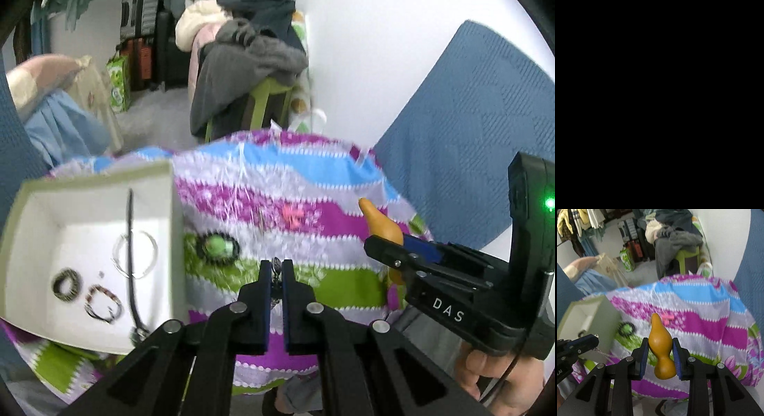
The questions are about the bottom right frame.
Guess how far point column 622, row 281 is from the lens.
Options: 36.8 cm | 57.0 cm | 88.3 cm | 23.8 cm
88.3 cm

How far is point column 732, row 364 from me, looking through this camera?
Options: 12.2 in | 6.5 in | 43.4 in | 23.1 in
6.5 in

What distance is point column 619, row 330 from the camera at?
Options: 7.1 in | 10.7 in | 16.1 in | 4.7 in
10.7 in

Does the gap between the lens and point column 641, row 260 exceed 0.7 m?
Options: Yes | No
Yes

